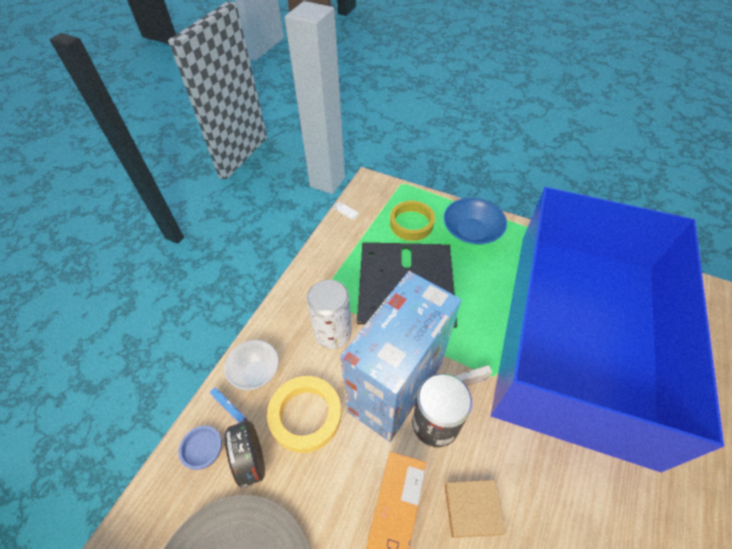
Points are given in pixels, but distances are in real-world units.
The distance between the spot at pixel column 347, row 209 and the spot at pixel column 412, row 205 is 14.1 cm.
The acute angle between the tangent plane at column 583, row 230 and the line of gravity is 0 deg.
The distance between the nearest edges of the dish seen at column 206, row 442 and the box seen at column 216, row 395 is 2.9 cm.
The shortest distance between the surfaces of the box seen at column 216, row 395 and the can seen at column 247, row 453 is 1.1 cm.
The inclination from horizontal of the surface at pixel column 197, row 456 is 0 deg.
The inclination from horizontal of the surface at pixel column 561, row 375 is 0 deg.
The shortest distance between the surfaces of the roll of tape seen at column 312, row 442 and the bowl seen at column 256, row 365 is 1.8 cm.
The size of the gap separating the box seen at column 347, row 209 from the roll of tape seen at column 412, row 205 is 7.0 cm.
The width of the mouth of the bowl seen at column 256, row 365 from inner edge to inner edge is 8.1 cm.
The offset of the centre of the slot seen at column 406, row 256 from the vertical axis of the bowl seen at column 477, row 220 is 16.2 cm.
